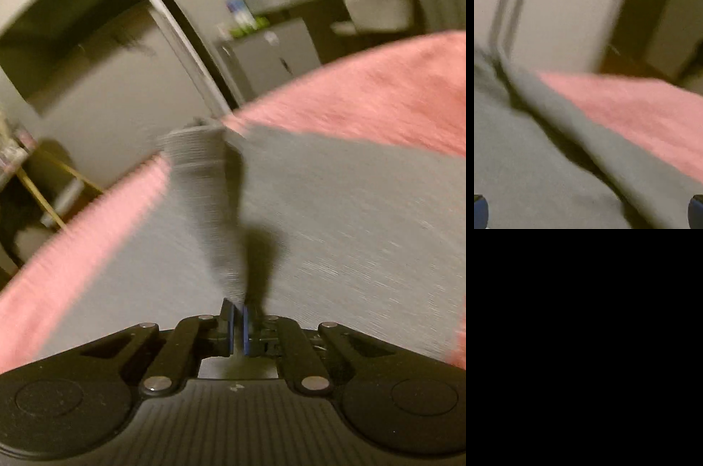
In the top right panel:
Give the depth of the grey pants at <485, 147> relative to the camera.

Around 24.6 cm.

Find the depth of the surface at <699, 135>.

Around 46.6 cm.

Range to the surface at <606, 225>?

Around 21.8 cm.

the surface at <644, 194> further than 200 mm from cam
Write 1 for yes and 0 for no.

1

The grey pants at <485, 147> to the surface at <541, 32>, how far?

Around 106.1 cm.

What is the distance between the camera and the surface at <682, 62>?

Around 235.9 cm.

